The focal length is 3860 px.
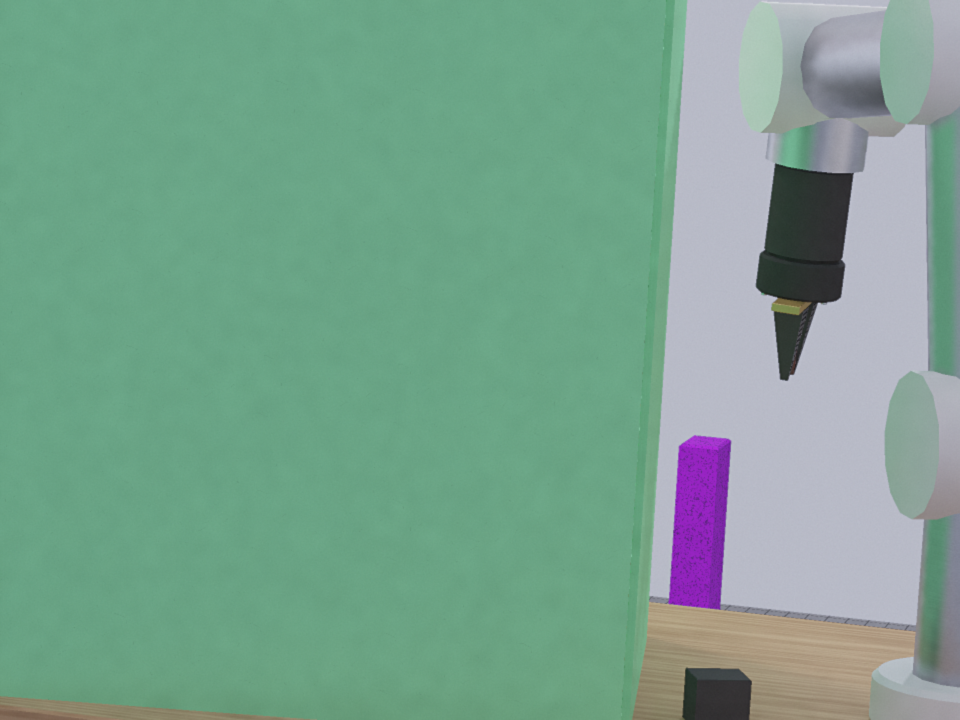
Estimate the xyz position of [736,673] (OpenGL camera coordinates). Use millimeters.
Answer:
(167, -204, -2510)

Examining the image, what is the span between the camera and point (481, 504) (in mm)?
2433

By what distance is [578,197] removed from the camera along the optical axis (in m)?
2.401

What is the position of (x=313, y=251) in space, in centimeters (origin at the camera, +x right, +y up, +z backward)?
(-10.4, 6.8, -241.9)

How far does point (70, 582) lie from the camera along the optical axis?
2462mm

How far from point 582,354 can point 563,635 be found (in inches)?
7.07

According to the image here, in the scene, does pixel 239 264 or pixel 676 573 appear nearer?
pixel 239 264

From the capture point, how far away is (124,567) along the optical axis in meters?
2.457

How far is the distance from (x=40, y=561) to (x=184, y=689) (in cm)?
12.3

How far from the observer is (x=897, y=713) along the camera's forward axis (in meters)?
2.497

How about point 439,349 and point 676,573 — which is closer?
point 439,349

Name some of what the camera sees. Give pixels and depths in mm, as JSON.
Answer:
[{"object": "block", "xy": [716, 694], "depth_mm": 2490}]

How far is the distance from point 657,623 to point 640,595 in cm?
30.4

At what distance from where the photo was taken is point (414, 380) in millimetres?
2426

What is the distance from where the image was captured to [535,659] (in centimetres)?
244.4

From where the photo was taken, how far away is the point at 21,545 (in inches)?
96.89

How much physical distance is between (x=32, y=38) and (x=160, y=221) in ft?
0.457

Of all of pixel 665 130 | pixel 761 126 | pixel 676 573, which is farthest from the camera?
pixel 676 573
